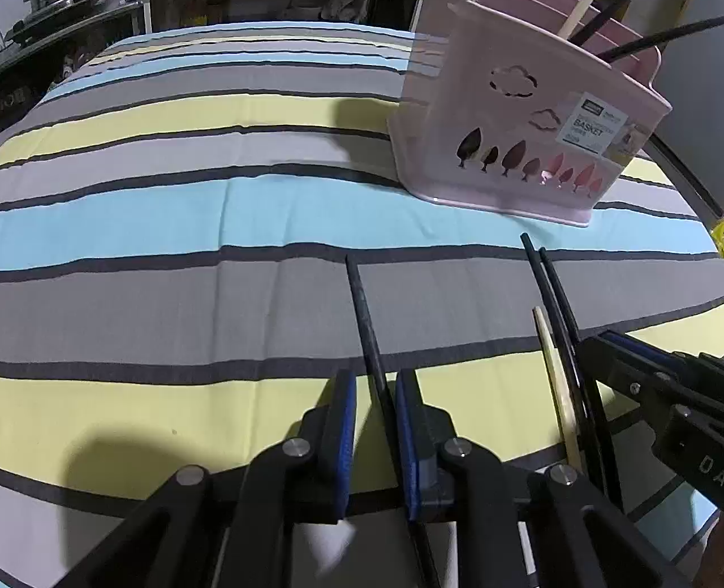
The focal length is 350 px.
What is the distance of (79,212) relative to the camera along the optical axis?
5.50 inches

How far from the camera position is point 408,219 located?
0.172 m

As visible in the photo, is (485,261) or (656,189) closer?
(485,261)

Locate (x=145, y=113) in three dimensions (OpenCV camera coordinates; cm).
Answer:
(-15.7, -12.9, 19.0)

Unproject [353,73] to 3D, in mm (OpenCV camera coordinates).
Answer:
(-9, -190, 257)

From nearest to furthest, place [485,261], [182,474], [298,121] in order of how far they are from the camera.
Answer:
[182,474] < [485,261] < [298,121]

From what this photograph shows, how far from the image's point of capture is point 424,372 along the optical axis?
0.432 feet

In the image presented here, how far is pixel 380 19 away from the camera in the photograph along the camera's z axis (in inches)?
49.86

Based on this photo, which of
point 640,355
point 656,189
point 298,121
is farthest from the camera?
point 656,189

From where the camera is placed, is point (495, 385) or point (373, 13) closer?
point (495, 385)

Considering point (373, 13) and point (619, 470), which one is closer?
point (619, 470)

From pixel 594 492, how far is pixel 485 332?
0.093 metres

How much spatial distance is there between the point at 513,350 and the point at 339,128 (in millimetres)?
168

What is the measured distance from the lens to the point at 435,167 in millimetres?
173

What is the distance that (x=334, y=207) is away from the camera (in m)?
0.168

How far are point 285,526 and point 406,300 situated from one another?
10.6cm

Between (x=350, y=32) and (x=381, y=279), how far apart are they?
0.401 meters

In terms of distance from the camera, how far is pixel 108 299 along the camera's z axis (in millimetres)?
121

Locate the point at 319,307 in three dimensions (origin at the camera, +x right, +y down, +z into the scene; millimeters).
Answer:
(-17, 6, 138)

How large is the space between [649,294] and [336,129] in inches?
9.55

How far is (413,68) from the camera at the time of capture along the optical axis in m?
0.182

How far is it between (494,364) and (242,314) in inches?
4.13

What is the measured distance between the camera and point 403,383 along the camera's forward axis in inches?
4.34
